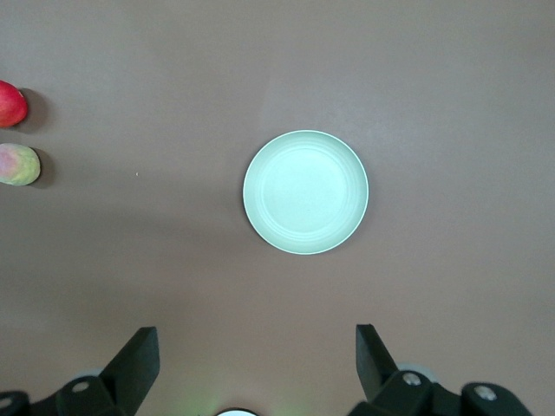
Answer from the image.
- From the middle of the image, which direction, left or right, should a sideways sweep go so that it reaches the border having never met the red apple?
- right
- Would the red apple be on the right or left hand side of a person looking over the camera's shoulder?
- left
